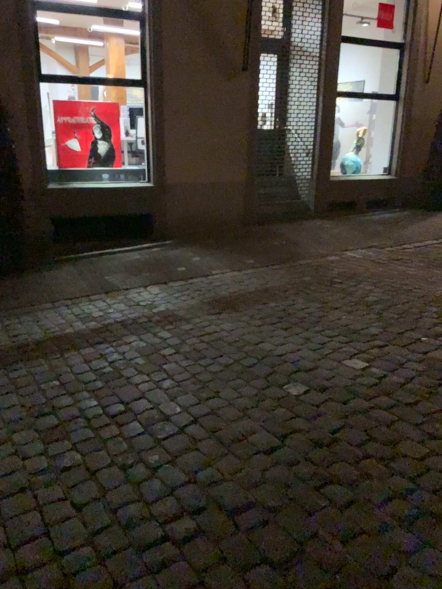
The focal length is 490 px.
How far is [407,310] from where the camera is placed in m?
4.15

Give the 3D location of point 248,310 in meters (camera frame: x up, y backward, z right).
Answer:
(-0.20, -4.41, 0.26)

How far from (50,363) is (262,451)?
1902 mm

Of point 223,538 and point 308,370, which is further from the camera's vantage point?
point 308,370

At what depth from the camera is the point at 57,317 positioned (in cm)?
459

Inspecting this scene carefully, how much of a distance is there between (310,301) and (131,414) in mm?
2349

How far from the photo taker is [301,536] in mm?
1785

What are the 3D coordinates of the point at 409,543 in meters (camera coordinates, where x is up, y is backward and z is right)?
(-0.89, -1.72, 0.66)

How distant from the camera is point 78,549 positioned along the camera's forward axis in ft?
5.93

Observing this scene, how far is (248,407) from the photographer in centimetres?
274

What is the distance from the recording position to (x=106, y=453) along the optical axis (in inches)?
94.1

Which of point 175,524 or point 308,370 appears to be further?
point 308,370

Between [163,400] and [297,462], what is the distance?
96cm

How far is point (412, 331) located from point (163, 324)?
1993 millimetres

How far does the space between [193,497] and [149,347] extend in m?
1.78

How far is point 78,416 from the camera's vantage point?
2.76 m

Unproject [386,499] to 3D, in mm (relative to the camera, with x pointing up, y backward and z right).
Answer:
(-835, -1937, 659)

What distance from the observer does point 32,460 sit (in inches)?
93.8

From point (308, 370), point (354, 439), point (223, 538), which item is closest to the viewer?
point (223, 538)

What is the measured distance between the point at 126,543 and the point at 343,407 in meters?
1.36

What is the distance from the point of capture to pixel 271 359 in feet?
11.1

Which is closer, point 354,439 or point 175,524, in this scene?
point 175,524

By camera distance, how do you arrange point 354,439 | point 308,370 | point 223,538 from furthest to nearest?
point 308,370 > point 354,439 > point 223,538
